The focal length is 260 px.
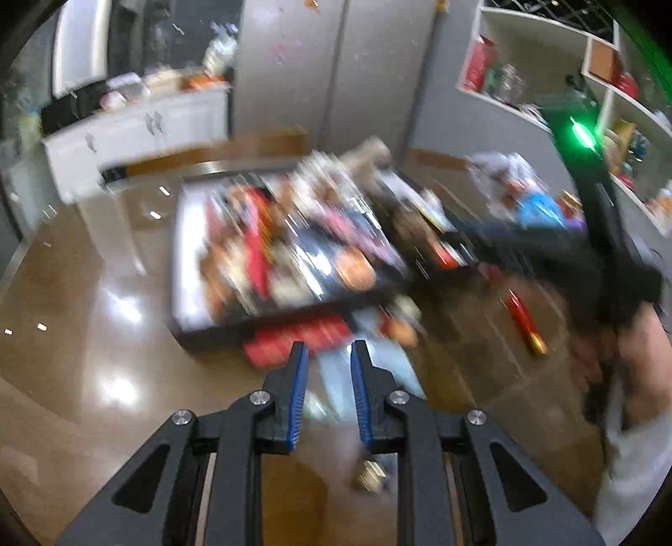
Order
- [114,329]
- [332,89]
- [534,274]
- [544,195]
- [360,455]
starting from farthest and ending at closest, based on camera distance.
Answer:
[332,89]
[544,195]
[114,329]
[360,455]
[534,274]

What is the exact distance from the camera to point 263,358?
0.165 metres

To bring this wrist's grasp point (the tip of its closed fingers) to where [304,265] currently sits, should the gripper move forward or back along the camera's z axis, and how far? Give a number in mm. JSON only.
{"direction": "forward", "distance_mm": 62}

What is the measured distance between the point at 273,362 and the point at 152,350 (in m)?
0.102

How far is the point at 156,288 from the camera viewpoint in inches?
7.97

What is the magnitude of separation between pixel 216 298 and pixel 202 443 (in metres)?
0.118

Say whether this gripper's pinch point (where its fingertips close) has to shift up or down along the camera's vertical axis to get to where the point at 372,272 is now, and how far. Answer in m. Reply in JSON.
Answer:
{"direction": "up", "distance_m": 0.041}

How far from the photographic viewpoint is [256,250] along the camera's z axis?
0.162m

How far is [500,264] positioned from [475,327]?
0.434 ft

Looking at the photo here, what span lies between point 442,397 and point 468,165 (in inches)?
30.23

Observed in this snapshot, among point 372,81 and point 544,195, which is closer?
point 544,195

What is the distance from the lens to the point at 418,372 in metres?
0.189

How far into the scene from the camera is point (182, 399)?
146 mm

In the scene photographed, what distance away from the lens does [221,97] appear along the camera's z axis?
1.097 metres

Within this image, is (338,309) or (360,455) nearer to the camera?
(360,455)

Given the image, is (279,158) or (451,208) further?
(279,158)

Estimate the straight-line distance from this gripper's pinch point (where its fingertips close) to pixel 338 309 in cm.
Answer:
6.0

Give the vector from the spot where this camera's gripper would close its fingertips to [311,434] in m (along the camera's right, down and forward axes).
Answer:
(-0.011, 0.066, 0.018)

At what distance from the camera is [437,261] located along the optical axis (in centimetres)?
21.3

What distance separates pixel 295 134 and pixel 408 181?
10.70 inches

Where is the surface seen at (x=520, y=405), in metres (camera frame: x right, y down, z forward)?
(0.180, 0.117, 0.172)

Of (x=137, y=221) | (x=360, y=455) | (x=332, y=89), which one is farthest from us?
(x=332, y=89)

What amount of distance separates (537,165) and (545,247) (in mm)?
954

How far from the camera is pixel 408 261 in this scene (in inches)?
7.79

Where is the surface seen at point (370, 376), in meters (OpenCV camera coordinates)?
(0.016, 0.036, 0.092)

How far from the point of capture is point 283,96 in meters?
0.912

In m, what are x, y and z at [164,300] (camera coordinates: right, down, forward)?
(-0.148, 0.017, 0.196)
